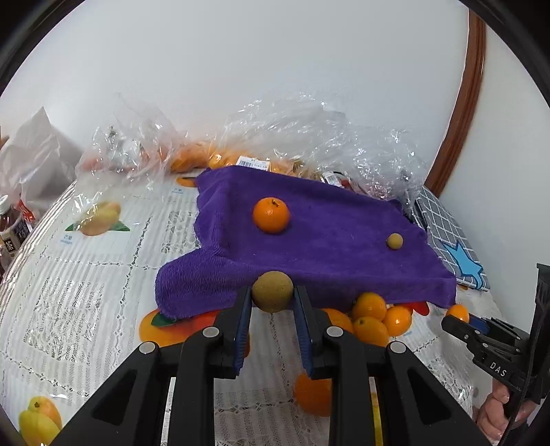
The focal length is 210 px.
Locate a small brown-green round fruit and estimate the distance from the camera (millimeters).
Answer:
[272, 292], 114 millimeters

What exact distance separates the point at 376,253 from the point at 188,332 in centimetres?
26.1

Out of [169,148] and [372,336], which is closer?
[372,336]

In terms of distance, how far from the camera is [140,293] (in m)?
0.145

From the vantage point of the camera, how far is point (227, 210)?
221mm

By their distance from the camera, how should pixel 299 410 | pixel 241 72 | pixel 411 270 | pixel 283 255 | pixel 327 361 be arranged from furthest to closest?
pixel 241 72 → pixel 411 270 → pixel 283 255 → pixel 299 410 → pixel 327 361

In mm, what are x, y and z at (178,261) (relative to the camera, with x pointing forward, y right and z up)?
(146, -70, -18)

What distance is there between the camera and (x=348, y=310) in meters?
0.184

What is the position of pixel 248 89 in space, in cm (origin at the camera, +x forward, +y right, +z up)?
(35.3, -5.0, 30.3)

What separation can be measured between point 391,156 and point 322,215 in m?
0.229

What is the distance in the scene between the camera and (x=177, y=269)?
14.3cm

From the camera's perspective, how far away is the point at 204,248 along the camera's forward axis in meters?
0.154

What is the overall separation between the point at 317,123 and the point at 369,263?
31.6cm

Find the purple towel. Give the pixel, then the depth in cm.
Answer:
[327,247], 25.9 cm

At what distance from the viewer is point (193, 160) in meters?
0.343

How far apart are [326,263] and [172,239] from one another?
0.170 metres

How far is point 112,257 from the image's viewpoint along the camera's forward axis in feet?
0.524

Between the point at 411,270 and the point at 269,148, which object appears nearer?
the point at 411,270

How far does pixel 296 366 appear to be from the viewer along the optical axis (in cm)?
13.6
